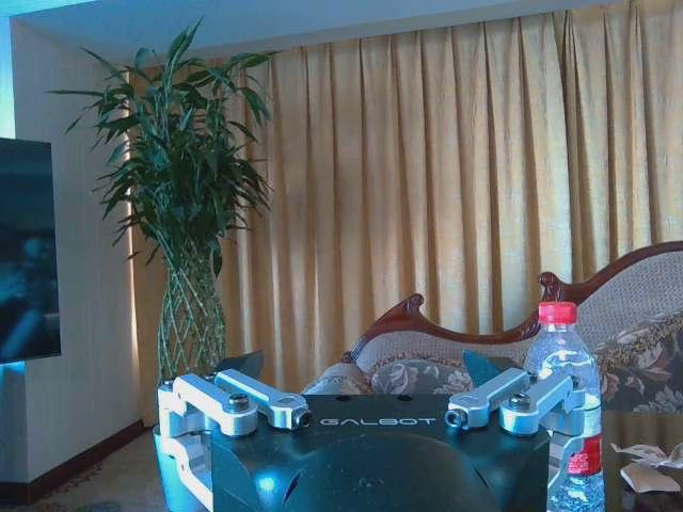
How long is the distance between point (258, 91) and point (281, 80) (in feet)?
0.503

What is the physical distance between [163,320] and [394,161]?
1.489 meters

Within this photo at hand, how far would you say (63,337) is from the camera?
2.181 metres

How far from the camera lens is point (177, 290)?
6.229ft

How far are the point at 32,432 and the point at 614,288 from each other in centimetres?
269.9

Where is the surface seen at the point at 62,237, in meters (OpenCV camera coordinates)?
(-1.481, -0.130, 2.203)

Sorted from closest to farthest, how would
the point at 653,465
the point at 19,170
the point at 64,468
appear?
the point at 653,465 → the point at 19,170 → the point at 64,468

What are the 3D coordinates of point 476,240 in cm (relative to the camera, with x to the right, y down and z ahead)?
(74.2, -11.8, 233.3)

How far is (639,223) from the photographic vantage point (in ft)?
7.259

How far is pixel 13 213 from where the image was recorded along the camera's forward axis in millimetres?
1759

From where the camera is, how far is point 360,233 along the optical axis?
2471mm

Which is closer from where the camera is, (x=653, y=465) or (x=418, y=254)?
(x=653, y=465)

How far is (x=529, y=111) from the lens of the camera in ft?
7.497

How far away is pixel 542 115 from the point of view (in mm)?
2263

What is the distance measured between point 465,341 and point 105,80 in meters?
2.310

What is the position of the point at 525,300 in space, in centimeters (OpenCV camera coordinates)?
(99.6, 21.0, 228.2)

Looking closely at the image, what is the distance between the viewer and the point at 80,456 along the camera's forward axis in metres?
2.229

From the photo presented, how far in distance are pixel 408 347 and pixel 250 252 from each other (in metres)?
1.256

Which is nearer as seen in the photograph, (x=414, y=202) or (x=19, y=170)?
(x=19, y=170)

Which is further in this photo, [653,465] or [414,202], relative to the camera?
[414,202]

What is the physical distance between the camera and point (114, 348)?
2.532m

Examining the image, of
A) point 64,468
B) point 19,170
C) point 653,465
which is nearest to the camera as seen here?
point 653,465

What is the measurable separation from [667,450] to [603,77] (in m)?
2.325
